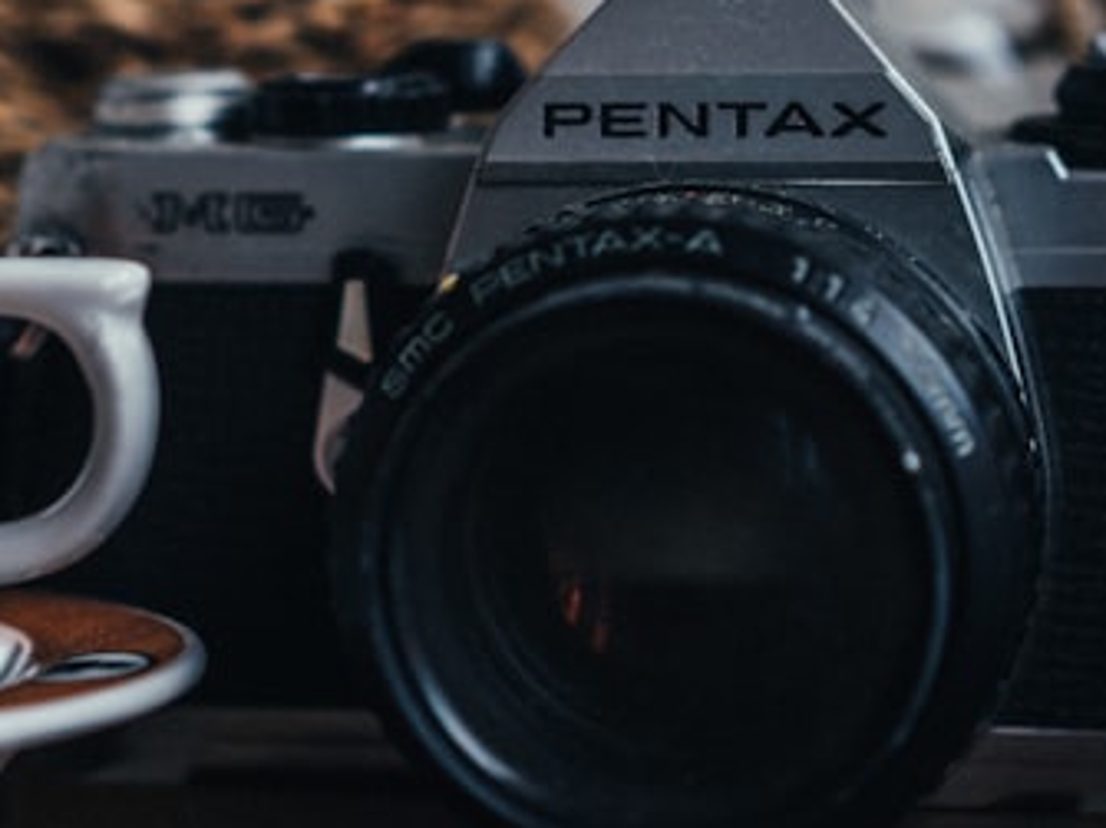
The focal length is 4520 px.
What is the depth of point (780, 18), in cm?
47.7
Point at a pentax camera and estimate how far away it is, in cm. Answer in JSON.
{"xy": [747, 414], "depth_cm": 45.1}
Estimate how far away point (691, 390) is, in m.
0.45
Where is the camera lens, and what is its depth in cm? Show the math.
Location: (691, 532)
Edge pixels: (354, 644), (1021, 420)
Span in the image = √((1021 - 354)² + (644 - 420)²) = 704 px
Real span ≈ 6.9 cm
Depth = focal length × real span / span in the image = 4520 × 6.9 / 704 = 44.3 cm
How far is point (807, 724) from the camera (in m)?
0.44
